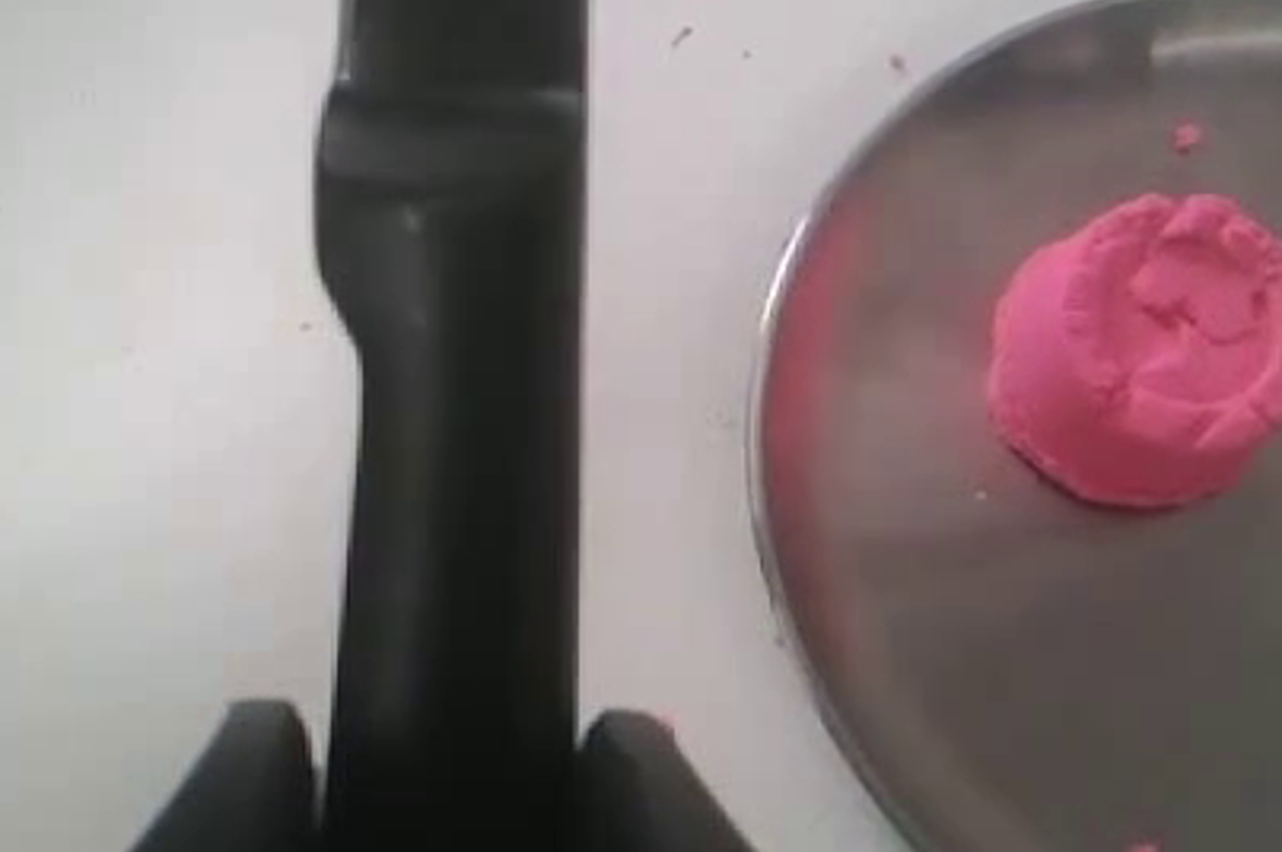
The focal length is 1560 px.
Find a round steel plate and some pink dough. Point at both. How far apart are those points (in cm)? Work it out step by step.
Round steel plate: at (987, 742), depth ≈ 35.7 cm
Pink dough: at (1153, 351), depth ≈ 36.7 cm
Offset across the image ≈ 9.9 cm
Depth offset = 36.7 - 35.7 = 1.0 cm
Distance = √(offset across the image² + depth offset²) = √(9.9² + 1.0²) = 10.0 cm
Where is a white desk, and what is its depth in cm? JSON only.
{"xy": [30, 262], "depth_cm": 43.0}
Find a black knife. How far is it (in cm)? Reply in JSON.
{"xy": [456, 421], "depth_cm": 11.1}
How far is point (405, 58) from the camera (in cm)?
11.7
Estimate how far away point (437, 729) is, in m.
0.108
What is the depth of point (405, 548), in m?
0.110
